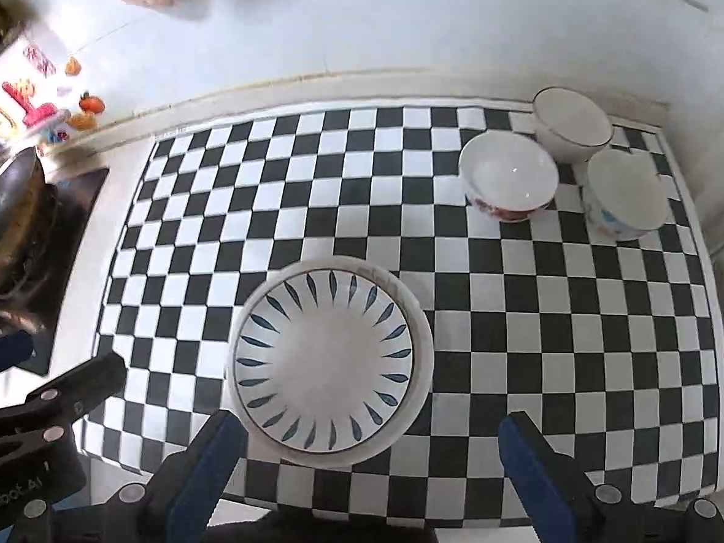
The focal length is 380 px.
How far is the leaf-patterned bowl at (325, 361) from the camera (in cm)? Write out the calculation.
Physical size ≈ 19.3 cm
Edge pixels: (316, 464), (345, 257)
Size in pixels = √((345 - 316)² + (464 - 257)²) = 209 px
Depth = focal length · physical size / size in pixels = 380 · 19.3 / 209 = 35.1 cm
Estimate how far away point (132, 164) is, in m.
0.499
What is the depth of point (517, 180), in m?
0.383
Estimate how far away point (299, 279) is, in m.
0.362
